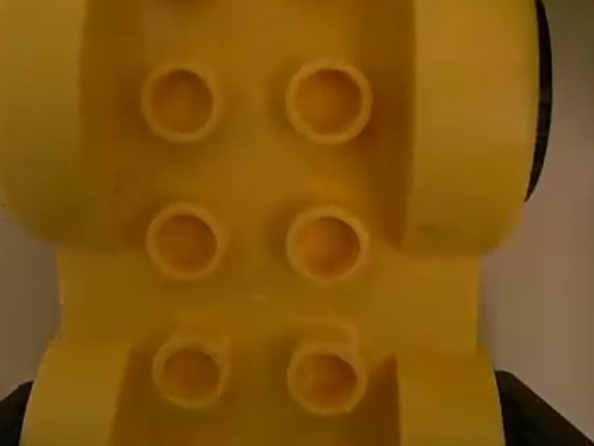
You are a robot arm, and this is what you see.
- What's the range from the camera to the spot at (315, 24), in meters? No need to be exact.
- 0.07 meters from the camera.
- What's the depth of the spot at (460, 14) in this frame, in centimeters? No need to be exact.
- Maybe 6 centimeters.
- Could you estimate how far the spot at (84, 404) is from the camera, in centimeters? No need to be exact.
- Looks like 7 centimeters.
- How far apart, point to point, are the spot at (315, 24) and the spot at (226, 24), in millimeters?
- Just about 10 millimeters.
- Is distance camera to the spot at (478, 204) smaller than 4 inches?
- yes
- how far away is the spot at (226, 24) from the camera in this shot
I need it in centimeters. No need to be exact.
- The spot at (226, 24) sits about 7 centimeters away.
